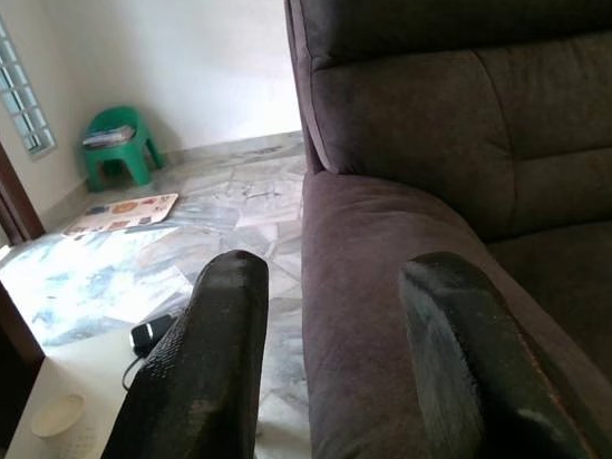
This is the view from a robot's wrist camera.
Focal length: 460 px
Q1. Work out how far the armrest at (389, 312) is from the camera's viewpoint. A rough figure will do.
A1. 415 mm.

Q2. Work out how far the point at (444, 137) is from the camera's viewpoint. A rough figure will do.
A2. 731 mm.

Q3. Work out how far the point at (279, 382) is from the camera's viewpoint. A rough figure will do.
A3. 1141 mm.

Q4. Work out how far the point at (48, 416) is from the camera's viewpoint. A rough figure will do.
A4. 598 mm.

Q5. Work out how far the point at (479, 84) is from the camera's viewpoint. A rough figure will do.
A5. 735 mm.

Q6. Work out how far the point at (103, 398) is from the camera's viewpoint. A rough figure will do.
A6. 709 mm.

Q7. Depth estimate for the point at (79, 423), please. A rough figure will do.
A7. 589 mm.

